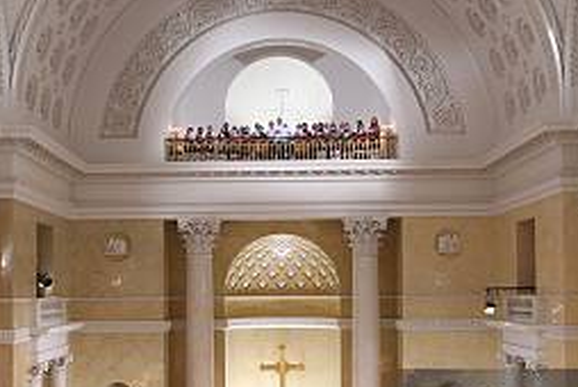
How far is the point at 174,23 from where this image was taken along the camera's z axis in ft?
82.6

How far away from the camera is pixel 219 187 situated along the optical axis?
83.3ft

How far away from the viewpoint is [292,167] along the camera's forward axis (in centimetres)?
2513

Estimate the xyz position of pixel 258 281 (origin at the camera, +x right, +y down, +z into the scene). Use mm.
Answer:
(-876, 2500, 27972)

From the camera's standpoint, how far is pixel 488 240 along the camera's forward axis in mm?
25252

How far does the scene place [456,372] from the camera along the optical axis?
25199 mm

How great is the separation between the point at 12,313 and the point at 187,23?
9350 millimetres

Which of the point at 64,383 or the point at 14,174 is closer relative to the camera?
the point at 14,174

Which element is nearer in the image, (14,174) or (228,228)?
(14,174)

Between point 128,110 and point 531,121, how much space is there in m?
10.0

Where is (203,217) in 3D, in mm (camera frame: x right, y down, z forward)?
(-2192, 627, 25358)

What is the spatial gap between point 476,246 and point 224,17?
8.65 metres

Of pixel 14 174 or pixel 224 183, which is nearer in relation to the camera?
pixel 14 174

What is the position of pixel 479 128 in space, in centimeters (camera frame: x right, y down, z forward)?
(476, -160, 2512)

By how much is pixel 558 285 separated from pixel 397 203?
6.66 metres

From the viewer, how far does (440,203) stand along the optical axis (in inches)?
995

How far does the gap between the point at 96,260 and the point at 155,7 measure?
654cm

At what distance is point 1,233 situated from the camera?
64.1 feet

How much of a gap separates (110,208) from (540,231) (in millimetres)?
10862

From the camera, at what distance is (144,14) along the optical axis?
24895mm

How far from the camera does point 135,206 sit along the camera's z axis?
83.4 feet
